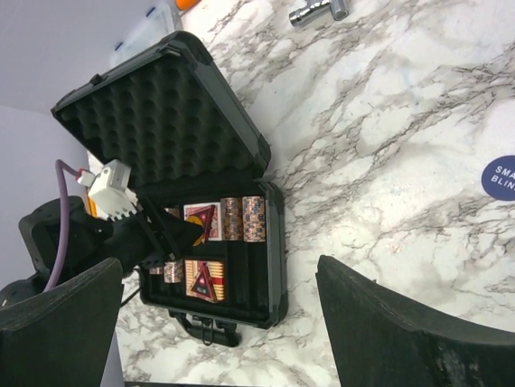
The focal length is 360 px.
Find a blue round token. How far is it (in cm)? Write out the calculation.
Position in the image: (500, 178)
Edge pixels: (500, 157), (500, 199)
Size in the image = 199 − 157 = 42 px
Real size ≈ 4.4 cm
Distance from the camera = focal length × real size ÷ size in the image = 360 × 4.4 ÷ 42 = 37.7 cm
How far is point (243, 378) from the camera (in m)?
0.61
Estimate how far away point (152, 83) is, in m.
0.46
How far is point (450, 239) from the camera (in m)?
0.41
